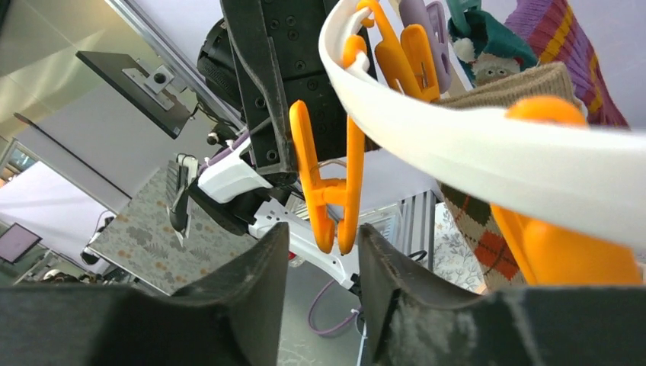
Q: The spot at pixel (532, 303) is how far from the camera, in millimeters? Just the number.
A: 33
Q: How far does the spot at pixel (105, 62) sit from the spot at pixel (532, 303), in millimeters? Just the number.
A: 808
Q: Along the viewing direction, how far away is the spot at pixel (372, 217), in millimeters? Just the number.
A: 859
